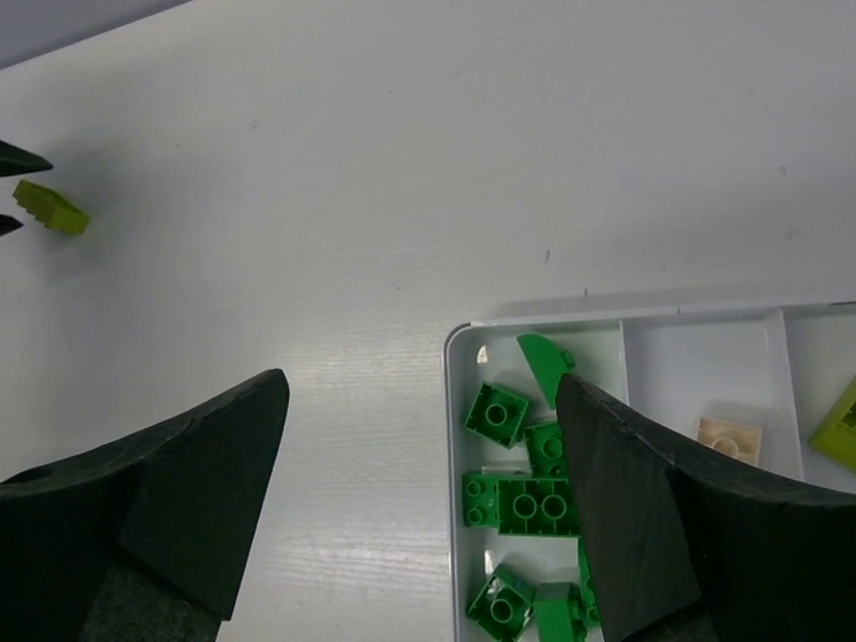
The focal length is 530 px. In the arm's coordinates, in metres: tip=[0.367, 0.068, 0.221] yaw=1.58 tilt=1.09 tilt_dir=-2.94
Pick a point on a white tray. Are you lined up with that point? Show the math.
White tray: at (768, 367)
Going straight down, the gripper lands at: (539, 402)
Gap right in the picture ≈ 0.130 m
Gap up in the picture ≈ 0.019 m
Picture right, in the arm's axes = (cos(yaw), sin(yaw)) = (cos(1.58), sin(1.58)) = (-0.009, 1.000)
Picture up, in the arm's axes = (-sin(yaw), cos(yaw)) = (-1.000, -0.009)
Move = gap right × picture right + gap up × picture up = 0.130 × (-0.009, 1.000) + 0.019 × (-1.000, -0.009) = (-0.020, 0.130) m
Goal = tip + move = (0.367, 0.068) + (-0.020, 0.130) = (0.347, 0.198) m
Length of the move = √((-0.020)² + 0.130²) = 0.132 m
Lined up (within 0.02 m)? 0.132 ≥ 0.02, so no
